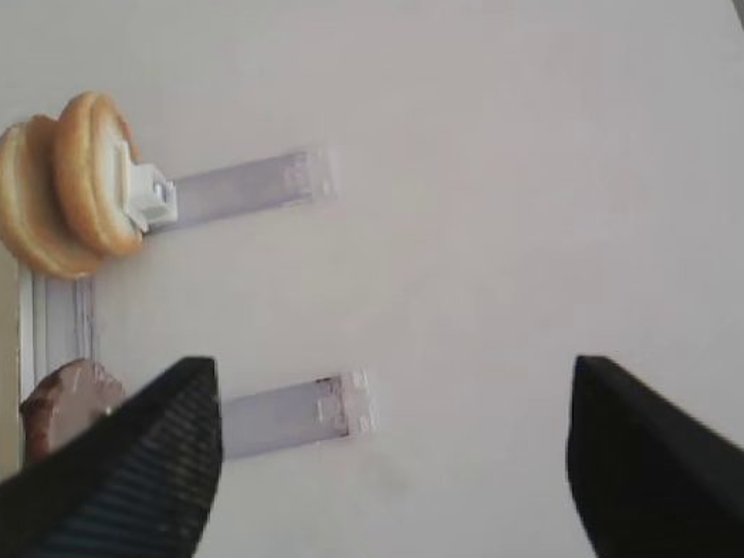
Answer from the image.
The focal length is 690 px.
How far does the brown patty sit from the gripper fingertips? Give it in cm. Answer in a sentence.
The brown patty sits 28 cm from the gripper's fingertips.
